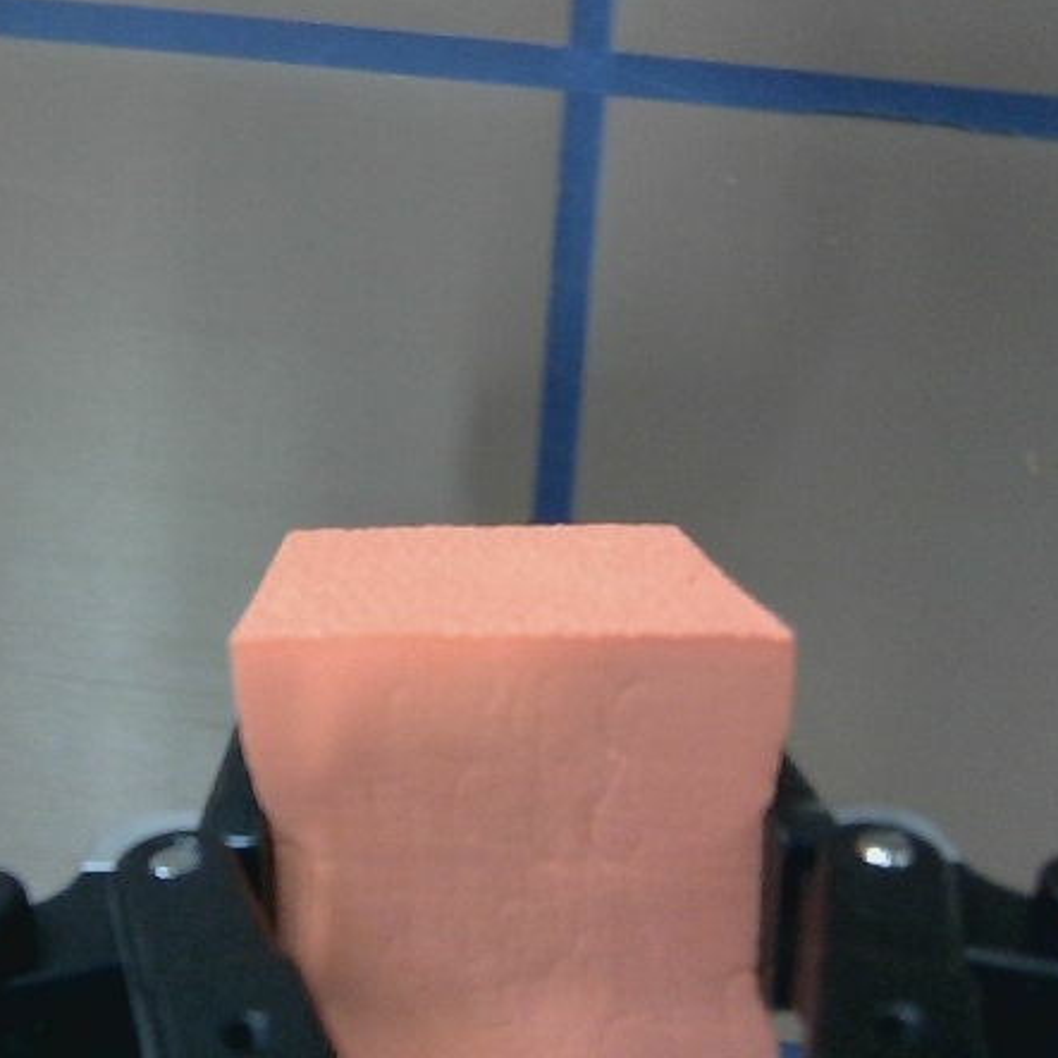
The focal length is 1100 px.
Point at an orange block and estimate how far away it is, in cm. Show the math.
Pixel: (517, 729)
Opposite edges: (259, 791), (770, 791)
Size in pixels = 770 - 259 = 511 px
True size ≈ 5.6 cm
Distance = focal length · true size / size in pixels = 1100 · 5.6 / 511 = 12.1 cm
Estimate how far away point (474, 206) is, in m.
0.260
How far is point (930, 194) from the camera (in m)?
0.254
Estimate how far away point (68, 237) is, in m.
0.266
